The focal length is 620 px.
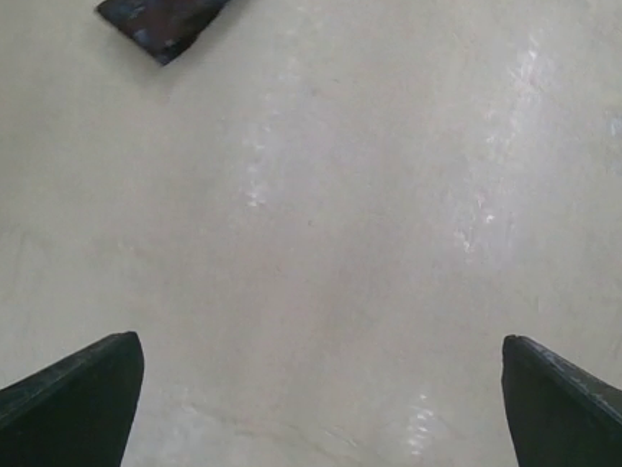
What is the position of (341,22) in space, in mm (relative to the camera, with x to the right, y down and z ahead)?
(15, -100, 297)

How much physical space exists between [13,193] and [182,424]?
0.127m

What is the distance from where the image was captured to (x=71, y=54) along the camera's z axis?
0.286 metres

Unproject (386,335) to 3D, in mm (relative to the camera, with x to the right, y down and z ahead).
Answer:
(37, 49, 296)

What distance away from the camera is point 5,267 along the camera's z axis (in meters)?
0.280

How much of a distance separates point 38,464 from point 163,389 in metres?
0.190

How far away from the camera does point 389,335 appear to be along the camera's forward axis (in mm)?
296

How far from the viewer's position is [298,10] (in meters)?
0.296

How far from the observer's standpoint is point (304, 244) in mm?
293

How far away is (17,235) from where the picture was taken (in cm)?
28.1

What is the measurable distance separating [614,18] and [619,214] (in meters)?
0.101

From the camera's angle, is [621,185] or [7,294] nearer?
[7,294]

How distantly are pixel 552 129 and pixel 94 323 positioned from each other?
0.238 m

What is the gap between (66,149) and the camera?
284 mm

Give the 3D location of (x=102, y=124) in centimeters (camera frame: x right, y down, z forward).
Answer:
(-9.3, -4.9, 28.6)

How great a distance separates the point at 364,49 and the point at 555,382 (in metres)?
0.222

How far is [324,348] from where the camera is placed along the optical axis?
293 millimetres

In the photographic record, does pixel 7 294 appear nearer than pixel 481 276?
Yes

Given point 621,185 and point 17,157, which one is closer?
point 17,157

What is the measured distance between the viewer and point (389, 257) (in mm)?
297

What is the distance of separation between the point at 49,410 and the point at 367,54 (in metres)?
0.237
